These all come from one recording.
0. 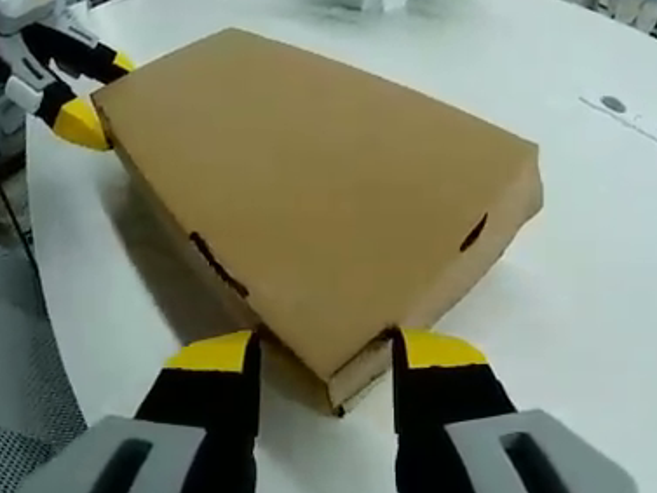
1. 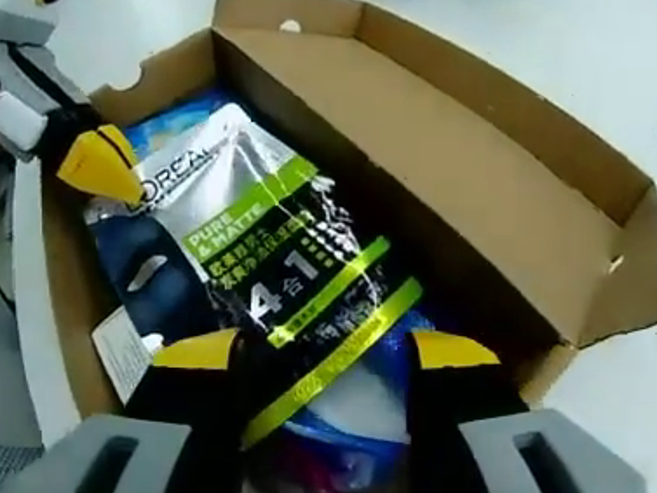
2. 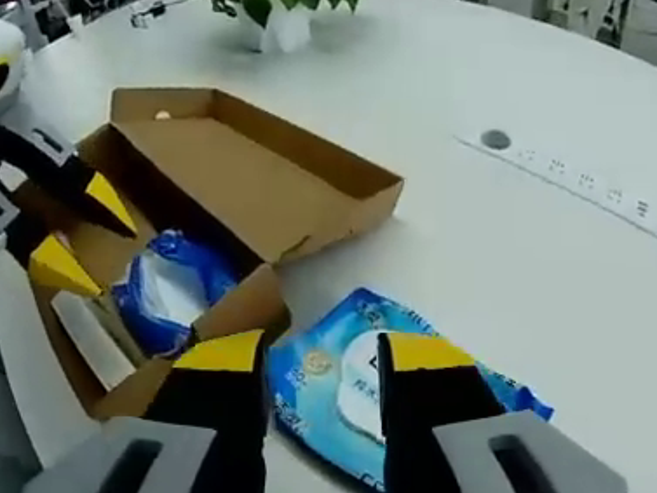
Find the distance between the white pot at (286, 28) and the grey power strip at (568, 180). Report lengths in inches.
roughly 21.2 inches

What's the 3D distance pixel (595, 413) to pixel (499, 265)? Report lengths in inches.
roughly 6.5 inches

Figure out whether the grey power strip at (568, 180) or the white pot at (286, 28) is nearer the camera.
the grey power strip

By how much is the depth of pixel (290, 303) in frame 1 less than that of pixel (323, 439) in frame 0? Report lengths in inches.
1.0 inches

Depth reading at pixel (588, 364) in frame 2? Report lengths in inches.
roughly 9.3 inches

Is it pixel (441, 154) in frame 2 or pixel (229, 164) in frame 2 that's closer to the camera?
pixel (229, 164) in frame 2

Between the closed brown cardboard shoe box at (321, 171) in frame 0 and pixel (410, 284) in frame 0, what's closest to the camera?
pixel (410, 284) in frame 0

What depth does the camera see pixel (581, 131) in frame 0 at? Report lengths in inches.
roughly 12.3 inches

